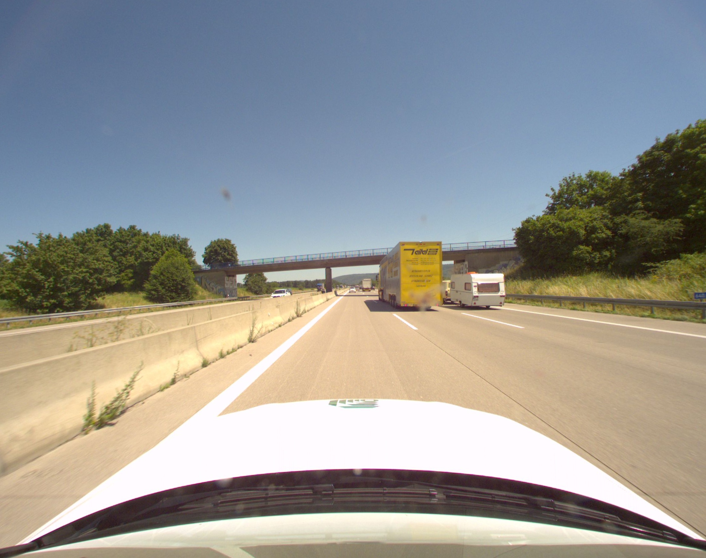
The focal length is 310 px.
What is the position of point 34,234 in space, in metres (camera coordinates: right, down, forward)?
(-29.44, -4.04, 27.92)

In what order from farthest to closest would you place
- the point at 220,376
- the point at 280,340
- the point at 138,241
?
the point at 138,241 > the point at 280,340 > the point at 220,376

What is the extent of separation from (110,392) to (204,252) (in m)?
77.3

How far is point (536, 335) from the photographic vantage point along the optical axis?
882cm

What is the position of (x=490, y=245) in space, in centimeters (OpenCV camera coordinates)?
(2167, -524, 4849)

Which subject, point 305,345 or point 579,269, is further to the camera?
point 579,269

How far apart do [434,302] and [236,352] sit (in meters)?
12.3

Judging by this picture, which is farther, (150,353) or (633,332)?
(633,332)

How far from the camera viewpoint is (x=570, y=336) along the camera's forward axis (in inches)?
337

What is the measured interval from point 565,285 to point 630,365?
22731mm

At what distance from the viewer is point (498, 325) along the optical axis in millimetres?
11253

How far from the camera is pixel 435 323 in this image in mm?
12153

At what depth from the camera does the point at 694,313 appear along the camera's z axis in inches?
496

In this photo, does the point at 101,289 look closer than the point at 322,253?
Yes

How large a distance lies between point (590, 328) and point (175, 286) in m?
46.8

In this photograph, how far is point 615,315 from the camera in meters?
14.0

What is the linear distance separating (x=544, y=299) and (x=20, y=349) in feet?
83.6

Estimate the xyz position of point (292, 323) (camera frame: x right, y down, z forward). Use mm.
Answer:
(-2603, 1861, 12928)

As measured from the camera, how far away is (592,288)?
70.9ft

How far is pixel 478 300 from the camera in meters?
17.8

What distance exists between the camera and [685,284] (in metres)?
15.7

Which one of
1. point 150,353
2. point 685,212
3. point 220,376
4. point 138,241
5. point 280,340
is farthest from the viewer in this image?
point 138,241

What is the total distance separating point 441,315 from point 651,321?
788cm
